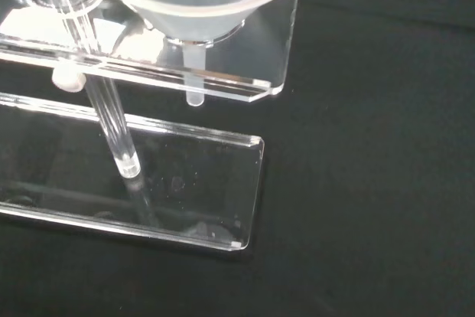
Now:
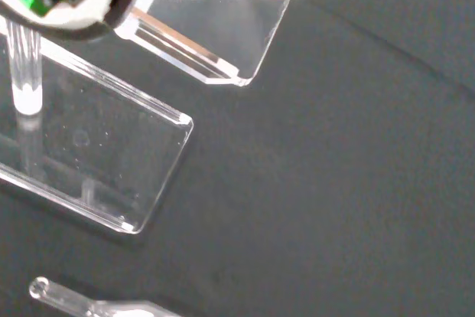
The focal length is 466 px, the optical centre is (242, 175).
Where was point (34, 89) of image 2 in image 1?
[131, 156]
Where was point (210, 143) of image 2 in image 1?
[284, 153]
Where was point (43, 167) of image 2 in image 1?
[155, 215]
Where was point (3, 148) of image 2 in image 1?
[122, 209]
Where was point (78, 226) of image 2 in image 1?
[196, 255]
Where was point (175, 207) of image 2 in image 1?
[270, 217]
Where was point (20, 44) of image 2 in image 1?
[110, 123]
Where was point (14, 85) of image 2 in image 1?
[116, 157]
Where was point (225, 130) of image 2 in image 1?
[293, 138]
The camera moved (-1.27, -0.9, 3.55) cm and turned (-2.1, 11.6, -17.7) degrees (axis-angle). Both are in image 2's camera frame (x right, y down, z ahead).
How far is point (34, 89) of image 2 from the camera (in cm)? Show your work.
In image 1: (131, 156)
Lens distortion: small
Without the rotation = (131, 156) rotated by (2.1, -11.6, 17.7) degrees = (41, 87)
Parallax in x = 41 − 34 = 7 px, too small to triangulate
Estimated depth ≈ 28.5 cm
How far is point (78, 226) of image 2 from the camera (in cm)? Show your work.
In image 1: (196, 255)
Lens distortion: small
Without the rotation = (196, 255) rotated by (2.1, -11.6, 17.7) degrees = (79, 208)
Parallax in y = 208 − 226 = -18 px
Pixels from centre = 208 − 175 = 33 px
Depth = (focal length × move down − pixels from centre × move ahead) ÷ parallax = (466 × (-0.9) − 33 × 3.55) ÷ (-18) = (-419.4 − 117.15) ÷ (-18) = -536.55 ÷ (-18) = 29.8 cm
